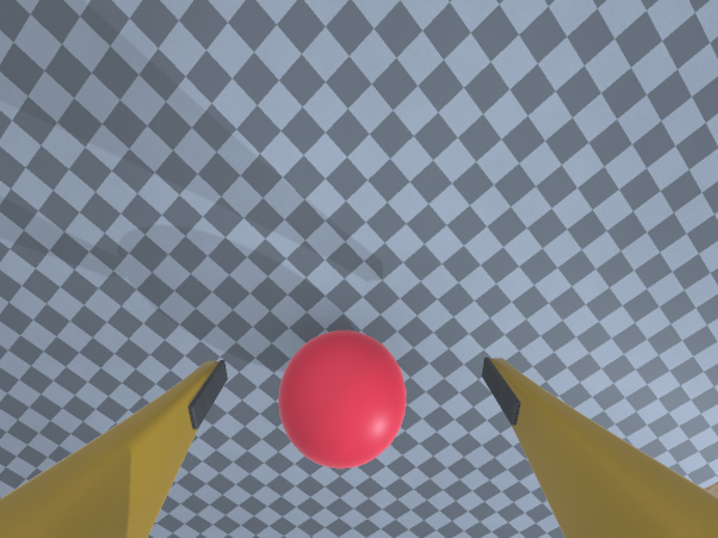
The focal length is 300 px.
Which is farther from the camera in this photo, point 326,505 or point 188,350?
point 326,505

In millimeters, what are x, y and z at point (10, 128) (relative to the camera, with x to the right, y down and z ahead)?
(-112, -45, 98)

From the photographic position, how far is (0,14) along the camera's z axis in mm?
89

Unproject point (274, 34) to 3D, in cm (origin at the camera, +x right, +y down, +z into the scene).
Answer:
(-2.5, -7.0, 9.0)

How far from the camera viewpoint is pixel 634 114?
0.317 ft

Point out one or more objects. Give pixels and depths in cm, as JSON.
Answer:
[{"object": "ball", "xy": [342, 399], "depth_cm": 8.4}]

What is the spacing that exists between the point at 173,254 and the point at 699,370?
0.215 meters

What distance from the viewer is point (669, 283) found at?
0.115 meters

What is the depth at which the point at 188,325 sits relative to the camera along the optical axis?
0.120m

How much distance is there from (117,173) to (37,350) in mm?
85

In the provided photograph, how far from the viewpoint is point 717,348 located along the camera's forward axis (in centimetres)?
12.3

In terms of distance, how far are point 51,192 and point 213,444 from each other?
119 millimetres

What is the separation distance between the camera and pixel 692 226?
10.8cm

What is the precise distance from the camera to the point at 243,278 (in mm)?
114

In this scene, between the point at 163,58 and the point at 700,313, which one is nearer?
the point at 163,58

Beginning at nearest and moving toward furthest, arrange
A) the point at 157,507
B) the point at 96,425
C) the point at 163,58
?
the point at 157,507 < the point at 163,58 < the point at 96,425

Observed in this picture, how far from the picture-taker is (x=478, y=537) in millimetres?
158

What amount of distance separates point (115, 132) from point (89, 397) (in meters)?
0.111
